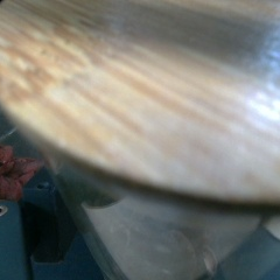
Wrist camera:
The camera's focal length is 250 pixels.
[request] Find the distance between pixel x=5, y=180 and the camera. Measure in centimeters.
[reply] About 15.1 cm
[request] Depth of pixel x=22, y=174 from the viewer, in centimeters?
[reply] About 15.8 cm
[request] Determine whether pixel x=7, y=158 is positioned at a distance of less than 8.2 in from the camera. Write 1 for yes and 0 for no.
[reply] 1
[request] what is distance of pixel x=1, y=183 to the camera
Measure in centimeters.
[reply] About 14.9 cm
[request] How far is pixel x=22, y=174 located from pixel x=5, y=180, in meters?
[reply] About 0.010 m
